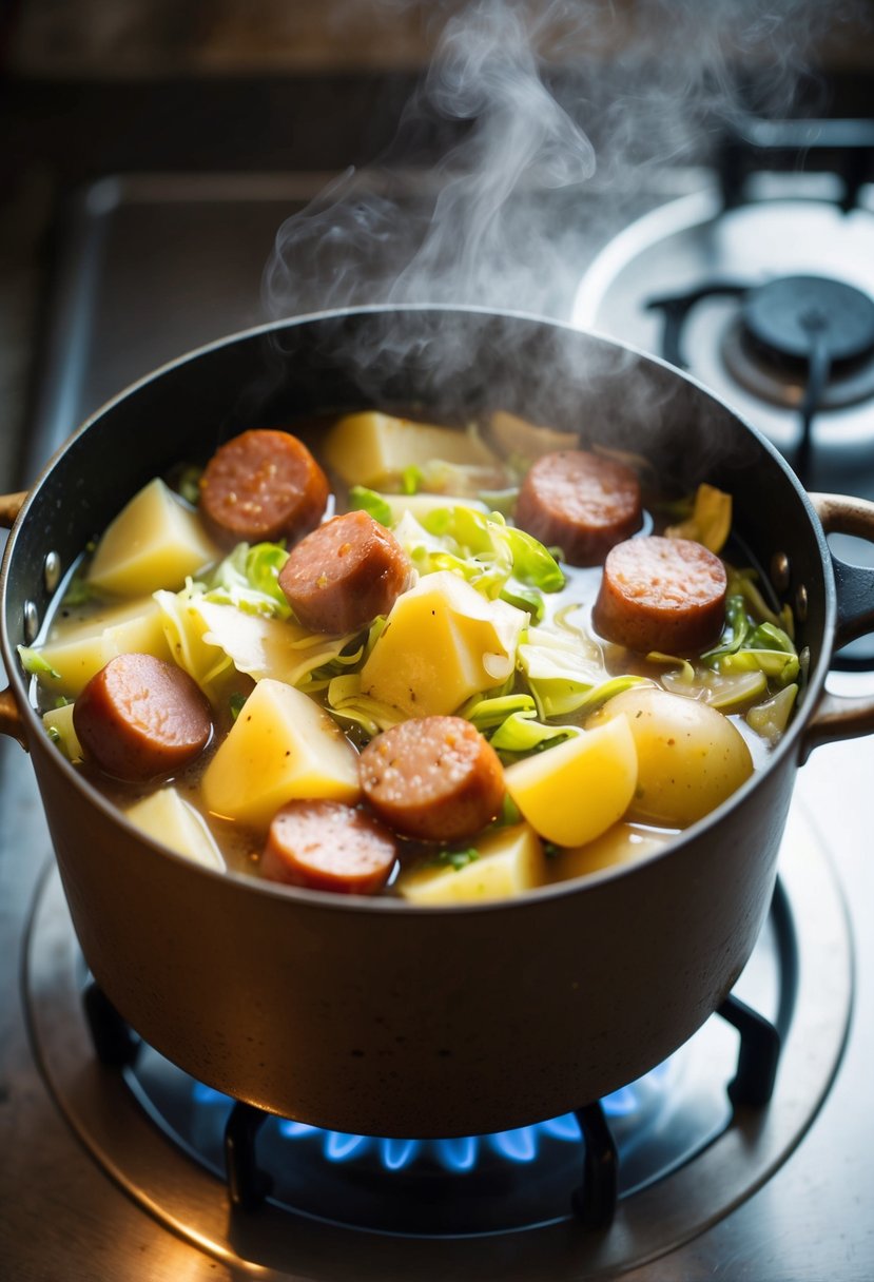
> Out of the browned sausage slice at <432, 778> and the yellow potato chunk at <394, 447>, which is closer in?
The browned sausage slice
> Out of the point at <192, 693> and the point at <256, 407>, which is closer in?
The point at <192, 693>
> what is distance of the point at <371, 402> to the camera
63.7 centimetres
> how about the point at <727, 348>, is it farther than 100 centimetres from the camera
No
